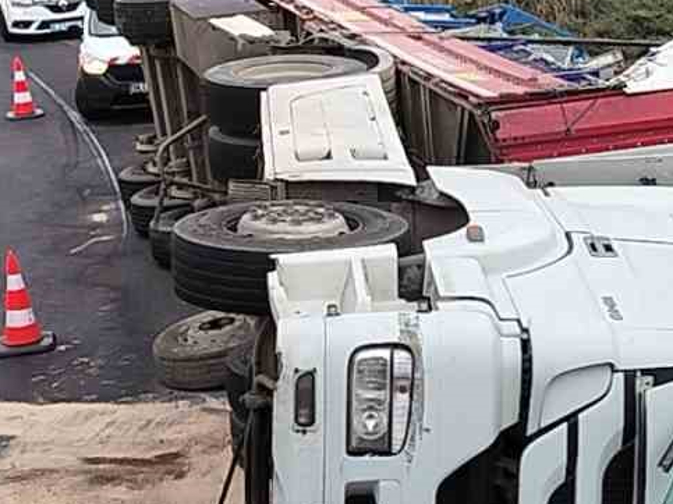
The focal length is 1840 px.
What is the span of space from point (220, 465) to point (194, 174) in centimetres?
289

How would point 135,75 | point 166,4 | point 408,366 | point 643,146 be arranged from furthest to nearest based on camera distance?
1. point 135,75
2. point 166,4
3. point 643,146
4. point 408,366

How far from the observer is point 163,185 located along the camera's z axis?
12.7 m

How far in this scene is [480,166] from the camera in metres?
8.02

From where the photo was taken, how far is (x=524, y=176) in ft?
26.0

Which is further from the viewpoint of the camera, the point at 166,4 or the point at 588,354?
the point at 166,4

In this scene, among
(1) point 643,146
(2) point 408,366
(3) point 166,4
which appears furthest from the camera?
(3) point 166,4

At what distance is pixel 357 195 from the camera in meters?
7.20

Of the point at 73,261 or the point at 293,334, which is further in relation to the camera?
the point at 73,261

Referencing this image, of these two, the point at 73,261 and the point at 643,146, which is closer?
the point at 643,146

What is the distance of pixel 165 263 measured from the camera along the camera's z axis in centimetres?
903

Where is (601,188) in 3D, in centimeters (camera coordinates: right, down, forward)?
(102, -25, 704)

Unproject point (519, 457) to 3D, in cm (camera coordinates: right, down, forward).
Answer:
(54, 61, 543)

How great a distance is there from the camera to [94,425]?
1038 cm

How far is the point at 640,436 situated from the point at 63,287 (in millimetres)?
8286

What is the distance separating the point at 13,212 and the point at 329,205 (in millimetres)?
9281

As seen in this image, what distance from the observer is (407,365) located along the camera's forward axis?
208 inches

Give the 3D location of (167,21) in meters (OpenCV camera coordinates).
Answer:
(-1.09, -1.51, 12.19)

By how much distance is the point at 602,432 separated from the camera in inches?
213

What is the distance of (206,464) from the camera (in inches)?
382

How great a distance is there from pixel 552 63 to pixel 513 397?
5.21m

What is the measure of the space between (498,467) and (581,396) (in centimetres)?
34

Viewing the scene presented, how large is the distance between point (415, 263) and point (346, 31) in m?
4.65
